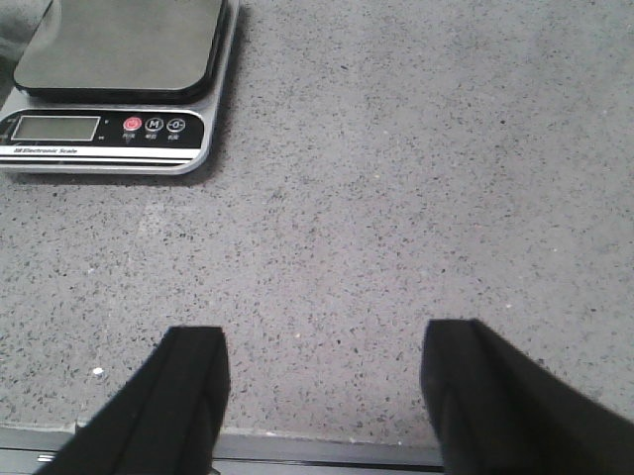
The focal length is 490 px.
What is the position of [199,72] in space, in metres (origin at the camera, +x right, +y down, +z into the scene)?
(-0.077, -0.104, 0.332)

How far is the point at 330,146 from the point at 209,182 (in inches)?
3.40

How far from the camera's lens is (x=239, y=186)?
0.322m

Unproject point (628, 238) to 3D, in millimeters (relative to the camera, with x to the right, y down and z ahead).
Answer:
(187, 8, 293)

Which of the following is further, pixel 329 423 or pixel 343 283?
pixel 343 283

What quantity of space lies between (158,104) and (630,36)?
0.373 metres

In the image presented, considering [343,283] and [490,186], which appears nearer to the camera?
[343,283]

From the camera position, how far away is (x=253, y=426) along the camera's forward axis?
242 mm

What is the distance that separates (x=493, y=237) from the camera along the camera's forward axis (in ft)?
0.970

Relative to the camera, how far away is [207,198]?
0.318 metres

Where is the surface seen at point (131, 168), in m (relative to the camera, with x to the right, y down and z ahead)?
(-0.114, -0.036, 0.305)

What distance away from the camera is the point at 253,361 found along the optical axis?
10.17 inches

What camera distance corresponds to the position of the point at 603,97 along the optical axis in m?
0.358

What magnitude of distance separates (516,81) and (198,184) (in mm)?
248

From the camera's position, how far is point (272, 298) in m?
0.278

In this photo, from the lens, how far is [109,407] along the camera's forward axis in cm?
8.0

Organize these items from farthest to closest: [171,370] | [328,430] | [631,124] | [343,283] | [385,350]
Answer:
[631,124]
[343,283]
[385,350]
[328,430]
[171,370]

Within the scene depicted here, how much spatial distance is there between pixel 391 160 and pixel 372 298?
10.4cm

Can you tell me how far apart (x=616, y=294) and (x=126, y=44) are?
35.3 centimetres

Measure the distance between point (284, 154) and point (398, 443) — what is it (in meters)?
0.194

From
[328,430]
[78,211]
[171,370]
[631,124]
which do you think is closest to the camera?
[171,370]

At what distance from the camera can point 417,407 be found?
0.243 metres

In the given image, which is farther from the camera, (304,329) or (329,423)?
(304,329)
